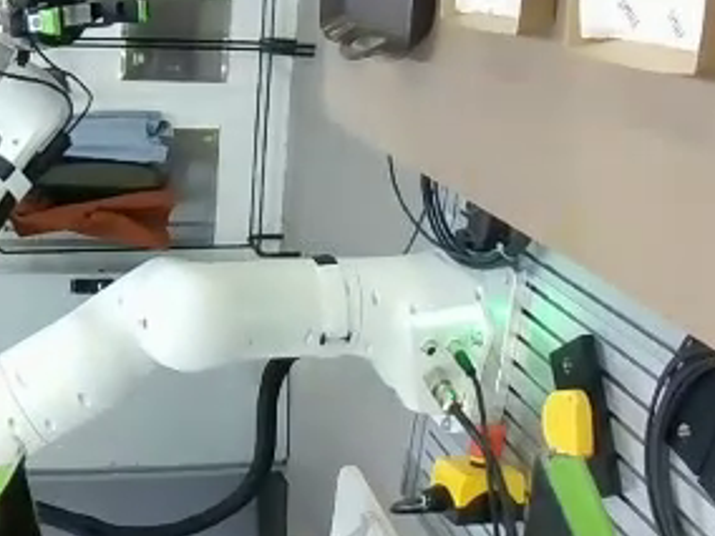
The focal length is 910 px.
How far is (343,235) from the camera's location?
3758 millimetres

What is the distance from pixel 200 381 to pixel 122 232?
92.8 cm

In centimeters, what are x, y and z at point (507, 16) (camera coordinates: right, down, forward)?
(10.9, -17.8, 63.0)

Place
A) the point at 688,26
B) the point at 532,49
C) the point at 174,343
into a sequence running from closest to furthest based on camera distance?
1. the point at 688,26
2. the point at 532,49
3. the point at 174,343

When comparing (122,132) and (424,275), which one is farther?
(122,132)

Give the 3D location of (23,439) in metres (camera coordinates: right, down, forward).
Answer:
(-0.321, 0.170, 0.838)

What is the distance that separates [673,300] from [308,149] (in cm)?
378.2

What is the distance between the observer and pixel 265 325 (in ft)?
3.091

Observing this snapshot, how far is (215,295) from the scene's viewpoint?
91.2cm

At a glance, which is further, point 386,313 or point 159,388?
point 159,388

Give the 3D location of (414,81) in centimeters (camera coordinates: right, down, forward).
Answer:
(5.5, -17.4, 84.7)

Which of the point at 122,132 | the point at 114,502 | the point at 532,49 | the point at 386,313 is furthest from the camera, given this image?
the point at 114,502

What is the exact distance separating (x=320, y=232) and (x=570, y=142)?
347.8 cm

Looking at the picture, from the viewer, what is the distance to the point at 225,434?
15.436ft

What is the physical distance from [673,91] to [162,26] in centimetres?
401.7

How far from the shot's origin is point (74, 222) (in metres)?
4.020

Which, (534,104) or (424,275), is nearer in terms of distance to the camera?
(534,104)

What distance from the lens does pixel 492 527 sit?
3.050 feet

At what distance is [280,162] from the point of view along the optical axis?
14.911 ft

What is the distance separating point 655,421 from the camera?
71.0 centimetres

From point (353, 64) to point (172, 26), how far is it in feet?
11.297

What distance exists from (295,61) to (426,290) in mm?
3596

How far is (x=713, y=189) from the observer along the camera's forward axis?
458mm
